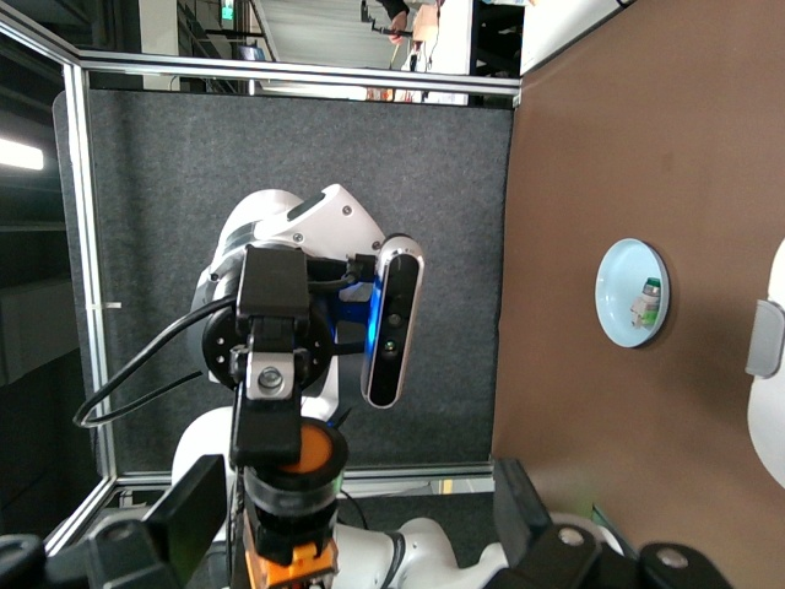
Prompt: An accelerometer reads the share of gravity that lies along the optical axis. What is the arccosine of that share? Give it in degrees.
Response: ~83 deg

